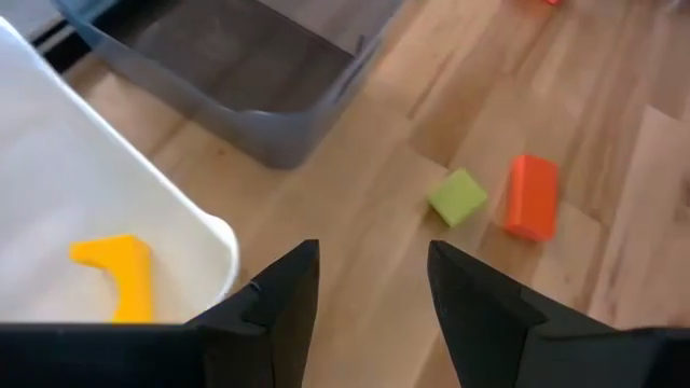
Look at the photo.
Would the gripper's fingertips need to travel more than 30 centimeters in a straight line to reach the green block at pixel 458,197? no
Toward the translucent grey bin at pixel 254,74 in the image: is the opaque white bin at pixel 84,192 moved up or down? up
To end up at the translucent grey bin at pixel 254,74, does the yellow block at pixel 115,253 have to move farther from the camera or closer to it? farther
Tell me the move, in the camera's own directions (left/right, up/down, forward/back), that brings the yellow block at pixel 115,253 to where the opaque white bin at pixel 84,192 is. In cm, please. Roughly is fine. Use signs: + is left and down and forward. 4, -3, 3
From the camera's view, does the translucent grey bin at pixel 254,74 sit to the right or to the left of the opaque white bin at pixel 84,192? right
